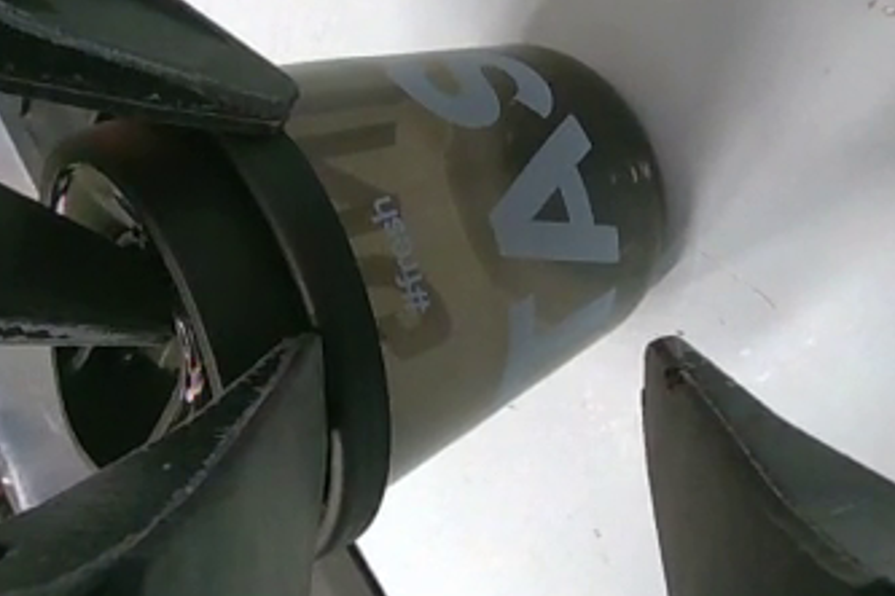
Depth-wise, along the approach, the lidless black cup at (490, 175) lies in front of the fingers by 39 mm.
